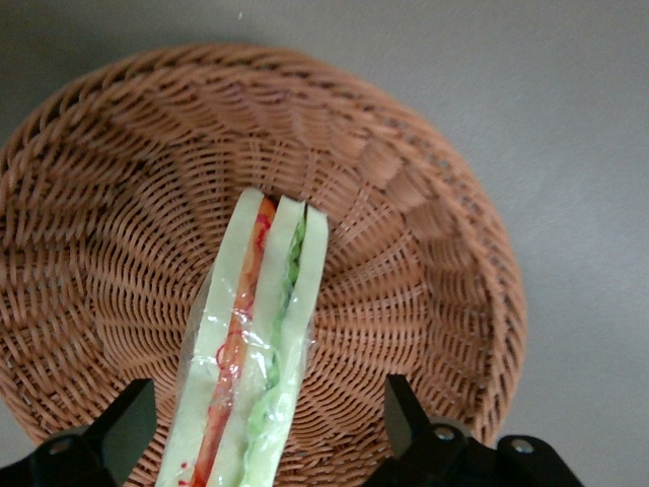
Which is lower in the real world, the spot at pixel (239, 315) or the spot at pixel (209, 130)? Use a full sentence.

Of the spot at pixel (239, 315) and the spot at pixel (209, 130), the spot at pixel (209, 130) is lower.

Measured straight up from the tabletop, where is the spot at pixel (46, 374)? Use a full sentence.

Relative to the tabletop, the height of the spot at pixel (46, 374) is 1.5 inches.

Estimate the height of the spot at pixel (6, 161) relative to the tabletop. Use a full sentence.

Relative to the tabletop, the height of the spot at pixel (6, 161) is 2.1 inches.

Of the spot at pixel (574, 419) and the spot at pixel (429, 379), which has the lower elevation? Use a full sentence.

Of the spot at pixel (574, 419) and the spot at pixel (429, 379), the spot at pixel (574, 419) is lower.

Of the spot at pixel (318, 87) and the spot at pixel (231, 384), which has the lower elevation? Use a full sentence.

Of the spot at pixel (318, 87) and the spot at pixel (231, 384), the spot at pixel (318, 87) is lower.

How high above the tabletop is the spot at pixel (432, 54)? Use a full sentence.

Measured up from the tabletop, the spot at pixel (432, 54) is at 0.0 inches.

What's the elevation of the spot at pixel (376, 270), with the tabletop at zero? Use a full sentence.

Relative to the tabletop, the height of the spot at pixel (376, 270) is 0.7 inches.

